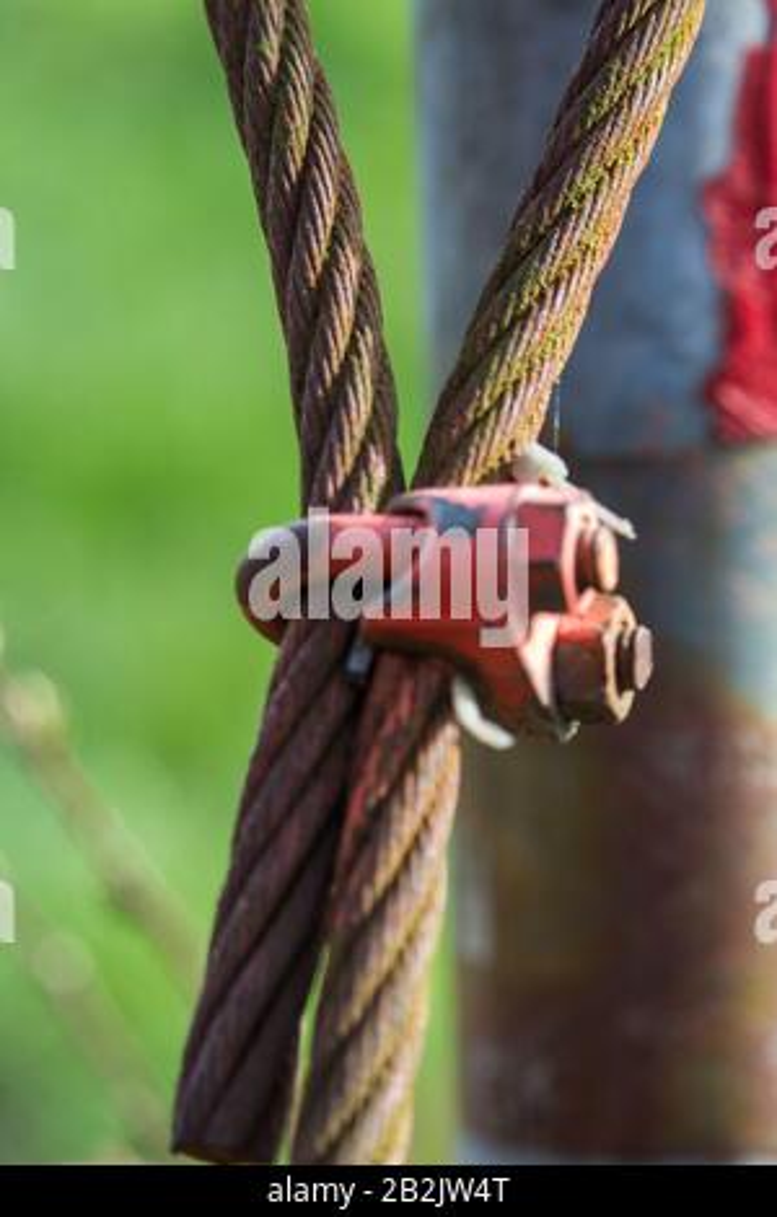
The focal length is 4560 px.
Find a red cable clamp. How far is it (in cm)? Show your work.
Location: (472, 596)
Edges: (255, 545), (648, 643)
Apparent size = sqrt((648 - 255)**2 + (643 - 545)**2) = 405 px
Physical size ~ 6.2 cm
Depth = focal length * physical size / apparent size = 4560 * 6.2 / 405 = 69.8 cm
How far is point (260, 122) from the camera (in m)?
0.777
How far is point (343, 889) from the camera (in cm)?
70.0
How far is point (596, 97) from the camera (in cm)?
75.4
